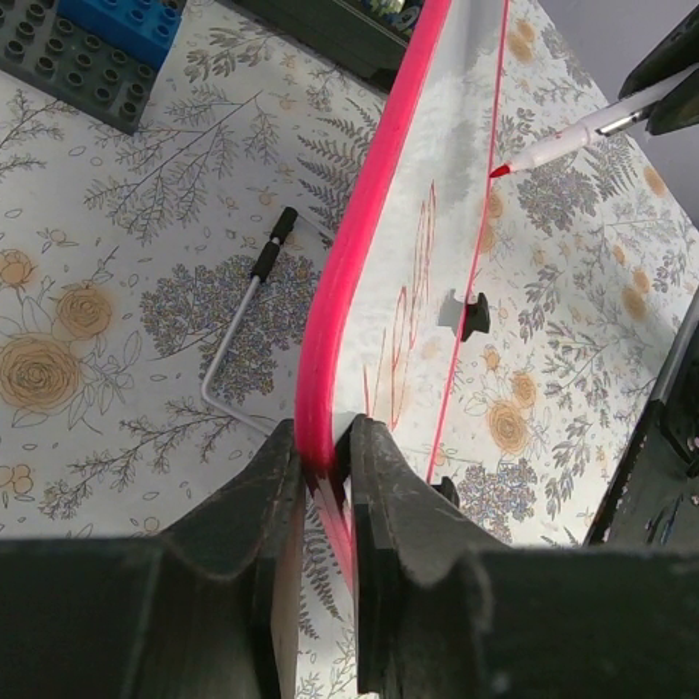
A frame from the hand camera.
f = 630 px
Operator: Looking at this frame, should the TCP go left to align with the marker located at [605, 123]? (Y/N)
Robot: N
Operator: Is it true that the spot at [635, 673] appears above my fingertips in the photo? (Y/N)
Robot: N
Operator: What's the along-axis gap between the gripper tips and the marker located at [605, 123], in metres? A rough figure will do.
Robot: 0.12 m
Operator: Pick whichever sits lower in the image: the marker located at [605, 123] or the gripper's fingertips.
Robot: the gripper's fingertips
